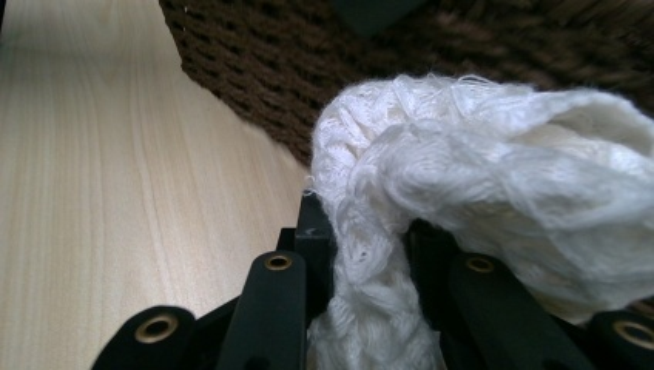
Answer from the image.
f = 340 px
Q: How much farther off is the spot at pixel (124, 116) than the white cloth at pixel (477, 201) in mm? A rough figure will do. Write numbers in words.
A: one hundred thirty-seven millimetres
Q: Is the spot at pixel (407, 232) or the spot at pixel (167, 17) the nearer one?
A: the spot at pixel (407, 232)
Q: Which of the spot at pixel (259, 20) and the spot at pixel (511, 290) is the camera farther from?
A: the spot at pixel (259, 20)
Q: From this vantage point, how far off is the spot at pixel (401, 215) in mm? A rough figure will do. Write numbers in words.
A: seventy-five millimetres
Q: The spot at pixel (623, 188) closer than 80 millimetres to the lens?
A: yes
